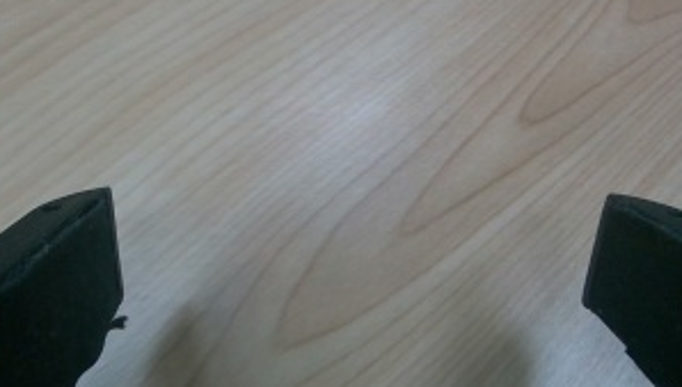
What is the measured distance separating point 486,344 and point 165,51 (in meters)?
0.119

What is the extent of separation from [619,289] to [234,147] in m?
0.092

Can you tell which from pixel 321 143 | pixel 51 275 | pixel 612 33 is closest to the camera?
pixel 51 275

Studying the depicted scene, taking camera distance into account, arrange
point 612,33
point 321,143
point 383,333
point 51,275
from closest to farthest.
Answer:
1. point 51,275
2. point 383,333
3. point 321,143
4. point 612,33

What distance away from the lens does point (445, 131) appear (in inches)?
5.45

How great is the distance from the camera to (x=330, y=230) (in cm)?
12.2

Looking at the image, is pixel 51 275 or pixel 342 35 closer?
pixel 51 275

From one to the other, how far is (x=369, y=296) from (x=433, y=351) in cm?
1.8

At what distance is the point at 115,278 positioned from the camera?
85mm

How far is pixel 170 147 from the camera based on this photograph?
5.12 inches

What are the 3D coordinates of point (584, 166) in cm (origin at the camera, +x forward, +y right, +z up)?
(13.6, 6.4, 0.7)

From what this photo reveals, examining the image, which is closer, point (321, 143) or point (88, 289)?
point (88, 289)

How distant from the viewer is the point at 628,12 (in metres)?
0.166

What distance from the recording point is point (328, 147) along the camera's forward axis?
13.3 centimetres

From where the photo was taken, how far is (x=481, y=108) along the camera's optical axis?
143mm

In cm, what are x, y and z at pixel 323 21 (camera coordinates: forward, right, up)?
(15.6, -0.6, 5.4)

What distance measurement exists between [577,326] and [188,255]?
0.090 meters

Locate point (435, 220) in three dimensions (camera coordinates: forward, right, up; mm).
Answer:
(125, 23, -7)

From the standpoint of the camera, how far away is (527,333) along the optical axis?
113 mm

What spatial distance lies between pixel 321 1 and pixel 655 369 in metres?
0.133

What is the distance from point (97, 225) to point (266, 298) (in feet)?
0.145

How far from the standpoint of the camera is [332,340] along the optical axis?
109 mm

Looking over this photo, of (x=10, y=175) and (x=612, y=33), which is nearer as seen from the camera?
(x=10, y=175)
